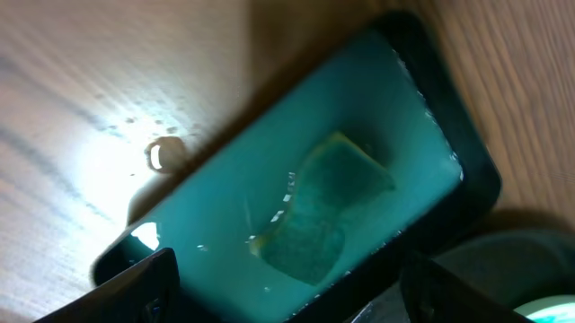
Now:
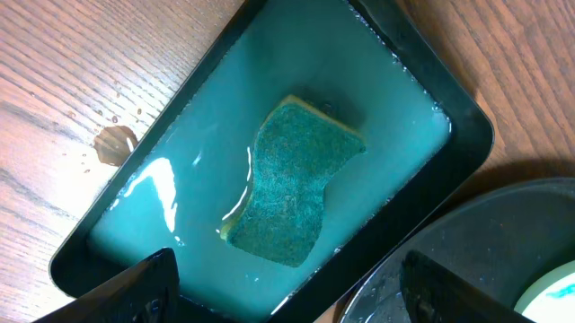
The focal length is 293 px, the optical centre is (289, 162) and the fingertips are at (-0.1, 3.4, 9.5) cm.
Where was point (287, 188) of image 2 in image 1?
[324, 215]
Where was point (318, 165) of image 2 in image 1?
[353, 197]
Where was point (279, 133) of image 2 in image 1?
[327, 165]
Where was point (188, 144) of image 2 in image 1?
[239, 163]
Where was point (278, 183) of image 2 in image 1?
[316, 209]
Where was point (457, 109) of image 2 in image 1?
[472, 162]
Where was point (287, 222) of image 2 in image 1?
[317, 245]
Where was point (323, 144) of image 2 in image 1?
[361, 179]
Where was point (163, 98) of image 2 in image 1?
[220, 117]
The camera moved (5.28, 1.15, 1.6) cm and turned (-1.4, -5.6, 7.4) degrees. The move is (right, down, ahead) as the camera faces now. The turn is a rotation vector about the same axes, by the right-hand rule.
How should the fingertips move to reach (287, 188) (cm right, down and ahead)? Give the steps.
In image 1: (324, 215)
Lens distortion: small
Without the rotation = (324, 215) rotated by (1.4, 5.6, -7.4) degrees = (359, 202)
Disparity in x = 359 - 287 = 72 px
Pixels from centre = 359 - 289 = 70 px
Depth = (focal length * move right - pixels from centre * move ahead) / disparity = (293 * 5.28 - 70 * 1.6) / 72 = (1547.04 - 112) / 72 = 1435.04 / 72 = 19.9 cm
Right of the camera = (x - centre x) * depth / focal length = (287 - 289) * 19.9 / 293 = -0.1 cm
Down from the camera = (y - centre y) * depth / focal length = (188 - 162) * 19.9 / 293 = 1.8 cm
From the fingertips = (right, down, depth) - fingertips = (-0.1, 1.8, 19.9) - (-0.1, 3.4, 9.5) = (0.0, -1.6, 10.4) cm
Is that point where the fingertips would close? no
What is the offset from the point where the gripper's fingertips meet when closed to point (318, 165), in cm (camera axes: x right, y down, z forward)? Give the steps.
In image 1: (353, 197)
Lens distortion: small
Without the rotation = (353, 197) rotated by (1.4, 5.6, -7.4) degrees = (387, 180)
Disparity in x = 387 - 318 = 69 px
Pixels from centre = 387 - 289 = 98 px
Depth = (focal length * move right - pixels from centre * move ahead) / disparity = (293 * 5.28 - 98 * 1.6) / 69 = (1547.04 - 156.8) / 69 = 1390.24 / 69 = 20.1 cm
Right of the camera = (x - centre x) * depth / focal length = (318 - 289) * 20.1 / 293 = 2.0 cm
Down from the camera = (y - centre y) * depth / focal length = (165 - 162) * 20.1 / 293 = 0.2 cm
From the fingertips = (right, down, depth) - fingertips = (2.0, 0.2, 20.1) - (-0.1, 3.4, 9.5) = (2.1, -3.2, 10.6) cm
Is that point where the fingertips would close? no
